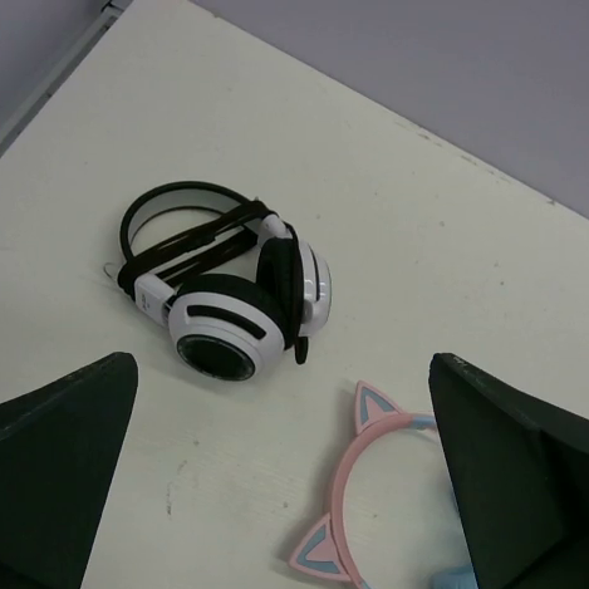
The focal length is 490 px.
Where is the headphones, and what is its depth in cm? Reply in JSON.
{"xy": [231, 325], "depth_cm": 36.5}
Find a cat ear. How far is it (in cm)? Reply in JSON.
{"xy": [315, 558], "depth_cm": 40.1}
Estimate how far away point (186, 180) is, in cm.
51.6
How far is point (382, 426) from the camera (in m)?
0.456
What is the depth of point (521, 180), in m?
0.741
